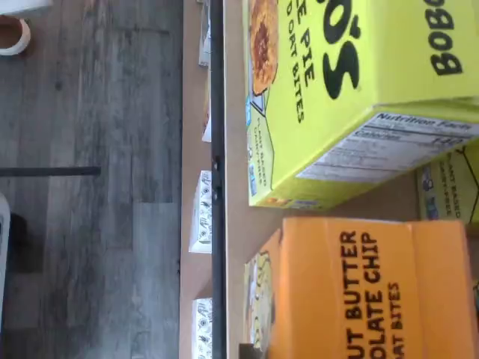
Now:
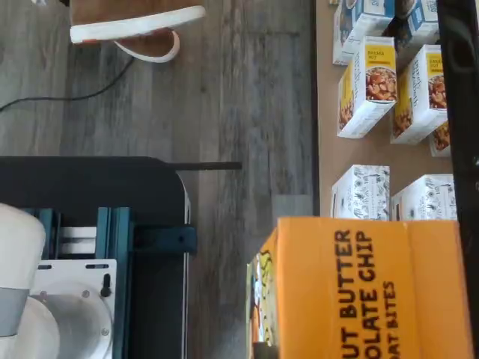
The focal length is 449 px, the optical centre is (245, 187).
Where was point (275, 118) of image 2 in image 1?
[140, 120]
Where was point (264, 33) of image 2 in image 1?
[131, 29]
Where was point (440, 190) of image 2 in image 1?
hidden
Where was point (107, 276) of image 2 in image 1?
out of view
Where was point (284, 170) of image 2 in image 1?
[148, 176]
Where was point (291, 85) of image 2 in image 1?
[159, 86]
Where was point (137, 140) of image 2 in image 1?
out of view
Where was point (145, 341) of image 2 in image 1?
out of view
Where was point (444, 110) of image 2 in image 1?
hidden
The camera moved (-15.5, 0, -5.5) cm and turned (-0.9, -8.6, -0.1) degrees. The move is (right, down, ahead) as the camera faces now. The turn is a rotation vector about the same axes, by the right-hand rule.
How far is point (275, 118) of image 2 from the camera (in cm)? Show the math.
In image 1: (140, 120)
Lens distortion: small
With the camera's turn undone = (140, 120) rotated by (0.9, 8.6, 0.1) degrees = (209, 114)
Parallax in x = 209 - 275 = -66 px
Pixels from centre = 209 - 245 = -36 px
Depth = (focal length * move right - pixels from centre * move ahead) / parallax = (449 * (-15.5) - (-36) * (-5.5)) / (-66) = (-6959.5 - 198) / (-66) = -7157.5 / (-66) = 108.4 cm
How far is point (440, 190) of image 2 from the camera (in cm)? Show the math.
In image 1: hidden, so can't triangulate
Estimated depth ≈ 82.3 cm
